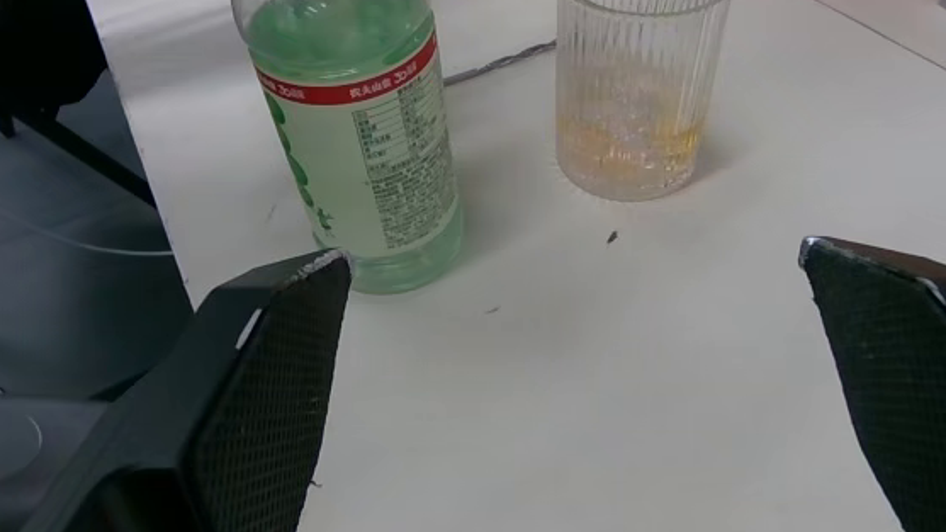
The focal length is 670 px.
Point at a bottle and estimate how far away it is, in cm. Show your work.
Pixel: (332, 9)
Endpoints: (253, 61), (433, 35)
Size in the image = √((433 − 253)² + (61 − 35)²) = 182 px
Physical size ≈ 5.6 cm
Distance from the camera = focal length × physical size ÷ size in the image = 670 × 5.6 ÷ 182 = 20.6 cm
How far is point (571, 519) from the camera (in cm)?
20.7
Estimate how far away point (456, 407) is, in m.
0.234
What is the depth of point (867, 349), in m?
0.087
